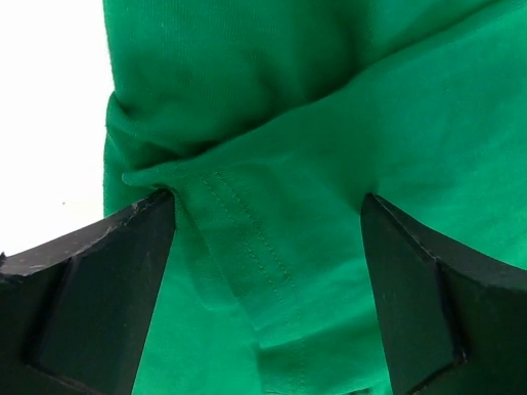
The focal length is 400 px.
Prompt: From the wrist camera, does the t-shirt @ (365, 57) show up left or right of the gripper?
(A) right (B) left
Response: A

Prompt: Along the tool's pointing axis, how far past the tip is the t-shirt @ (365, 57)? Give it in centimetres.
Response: 2.3 cm.

